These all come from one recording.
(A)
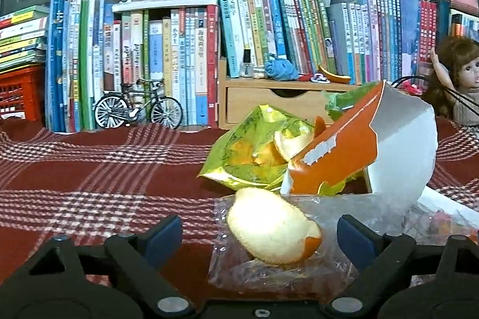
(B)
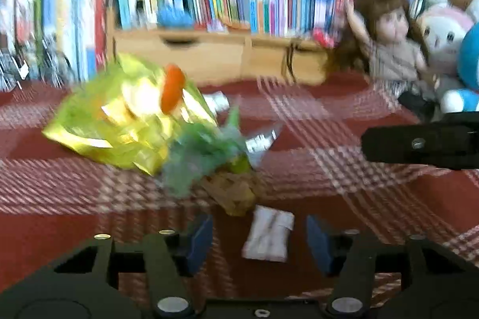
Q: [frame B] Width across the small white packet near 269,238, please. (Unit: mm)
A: Approximately 26 millimetres.
